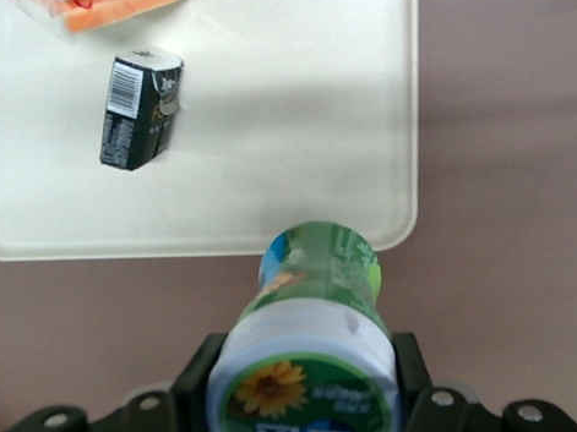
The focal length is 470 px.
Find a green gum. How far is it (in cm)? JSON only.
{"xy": [309, 350], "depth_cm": 11.7}
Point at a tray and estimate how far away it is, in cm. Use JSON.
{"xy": [314, 78], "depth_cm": 34.2}
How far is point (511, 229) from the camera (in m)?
0.383
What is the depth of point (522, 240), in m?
0.386
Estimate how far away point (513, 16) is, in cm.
32.3
